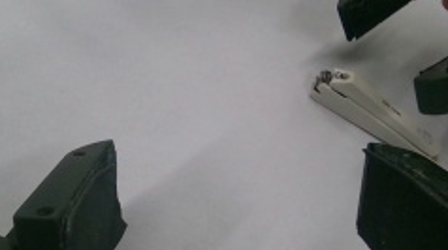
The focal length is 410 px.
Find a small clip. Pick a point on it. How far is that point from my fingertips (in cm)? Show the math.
Where the fingertips would meet: at (234, 188), depth ≈ 11.2 cm
Small clip: at (343, 93), depth ≈ 18.1 cm
Forward = object depth − fingertip depth = 18.1 − 11.2 = 6.9 cm
Right of the fingertips ≈ 5.5 cm
Down from the fingertips ≈ -3.9 cm
Total distance = √(forward² + right² + down²) = √(6.9² + 5.5² + (-3.9)²) = 9.6 cm
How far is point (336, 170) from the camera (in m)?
0.17
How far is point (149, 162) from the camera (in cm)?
13.9
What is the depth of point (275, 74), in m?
0.19
